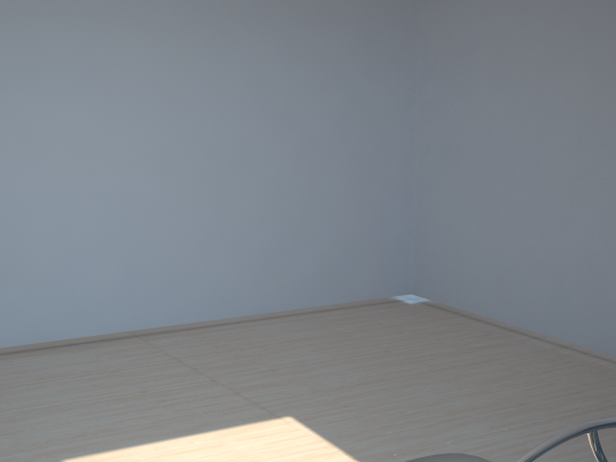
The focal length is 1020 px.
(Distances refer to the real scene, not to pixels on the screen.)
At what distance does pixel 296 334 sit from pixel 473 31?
8.00ft

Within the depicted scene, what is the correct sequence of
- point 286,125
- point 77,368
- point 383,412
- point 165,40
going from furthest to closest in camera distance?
1. point 286,125
2. point 165,40
3. point 77,368
4. point 383,412

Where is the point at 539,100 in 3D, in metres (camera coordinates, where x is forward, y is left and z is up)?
(6.67, -1.51, 0.85)

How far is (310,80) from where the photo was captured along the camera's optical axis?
723 cm

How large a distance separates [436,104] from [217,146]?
1728mm

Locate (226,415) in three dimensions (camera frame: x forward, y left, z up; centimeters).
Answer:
(521, 42, -95)

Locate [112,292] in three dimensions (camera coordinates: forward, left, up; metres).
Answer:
(6.64, 1.28, -0.41)

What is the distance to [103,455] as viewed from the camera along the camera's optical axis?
183 inches

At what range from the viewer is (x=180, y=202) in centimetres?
682

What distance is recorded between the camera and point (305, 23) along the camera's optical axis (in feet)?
23.4

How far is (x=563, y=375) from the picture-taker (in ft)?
19.6

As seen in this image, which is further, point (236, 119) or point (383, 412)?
point (236, 119)

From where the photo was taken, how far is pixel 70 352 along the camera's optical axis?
6.36 metres

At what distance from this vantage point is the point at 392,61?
758cm

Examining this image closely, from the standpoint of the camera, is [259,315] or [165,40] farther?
[259,315]

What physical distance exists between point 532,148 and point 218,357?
2.47 m

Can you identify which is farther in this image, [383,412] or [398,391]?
[398,391]

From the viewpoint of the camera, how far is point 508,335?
6896 mm

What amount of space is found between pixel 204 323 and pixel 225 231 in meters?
0.66

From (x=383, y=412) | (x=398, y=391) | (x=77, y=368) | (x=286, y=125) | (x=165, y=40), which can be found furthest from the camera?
(x=286, y=125)

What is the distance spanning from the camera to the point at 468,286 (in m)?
7.39

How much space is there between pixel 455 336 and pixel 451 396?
1317 mm

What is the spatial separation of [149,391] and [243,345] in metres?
1.09
